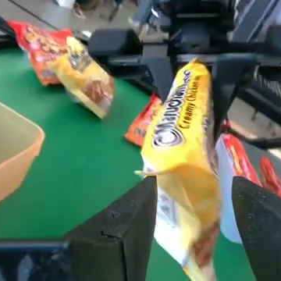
Question: Is the packet near <185, 148> inside 0.039 metres of the manipulator's finger tips?
a) Yes b) No
Answer: a

